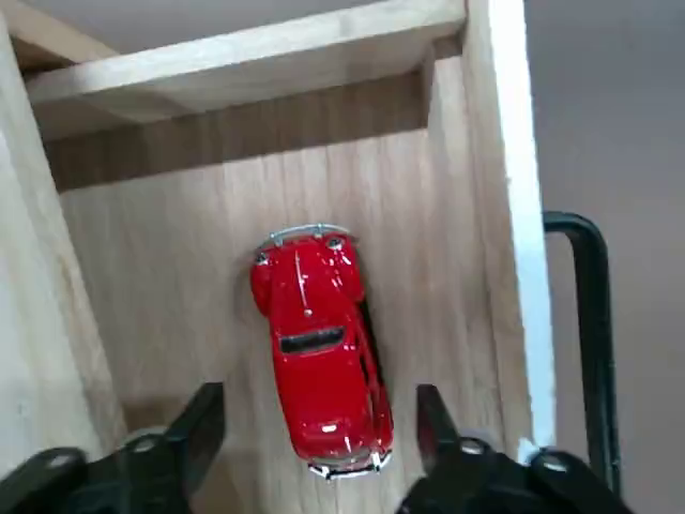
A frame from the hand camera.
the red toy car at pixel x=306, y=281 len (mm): 117
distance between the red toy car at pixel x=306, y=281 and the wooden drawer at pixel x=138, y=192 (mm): 91
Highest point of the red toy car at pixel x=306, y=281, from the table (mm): 154
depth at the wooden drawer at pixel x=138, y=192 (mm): 192
